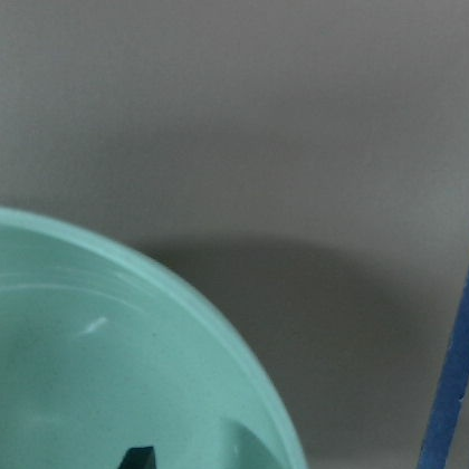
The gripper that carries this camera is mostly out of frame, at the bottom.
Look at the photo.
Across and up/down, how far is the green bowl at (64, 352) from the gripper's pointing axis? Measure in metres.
Left: 0.081 m and up: 0.029 m

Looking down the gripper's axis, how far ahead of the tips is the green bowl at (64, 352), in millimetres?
14 mm

